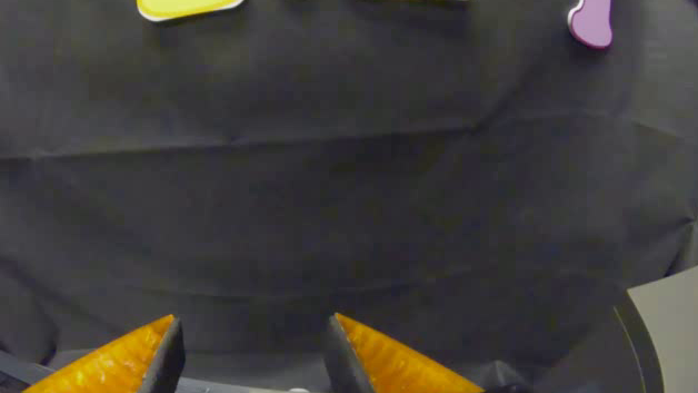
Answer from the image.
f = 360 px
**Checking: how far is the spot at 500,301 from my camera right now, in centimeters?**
53.7 centimeters.

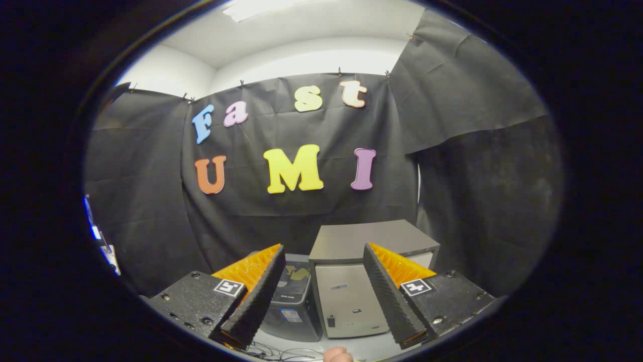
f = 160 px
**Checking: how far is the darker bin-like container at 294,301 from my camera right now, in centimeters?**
42.5 centimeters.

